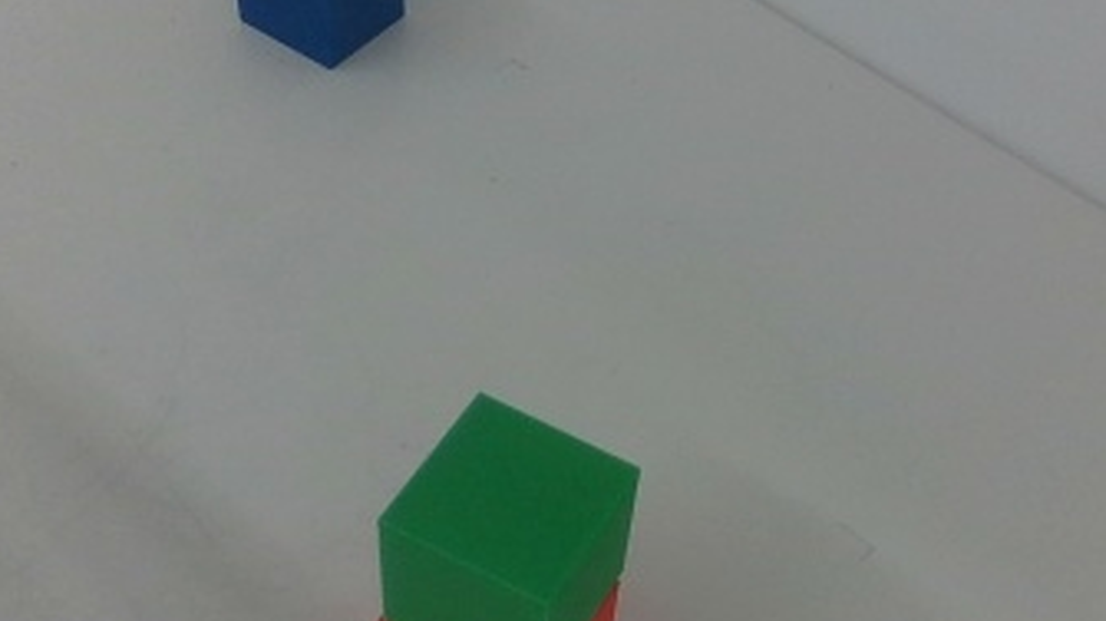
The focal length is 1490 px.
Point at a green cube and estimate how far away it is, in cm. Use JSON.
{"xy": [506, 520], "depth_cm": 38.3}
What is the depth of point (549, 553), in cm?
37.9
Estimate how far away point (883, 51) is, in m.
0.666
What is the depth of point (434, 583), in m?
0.387
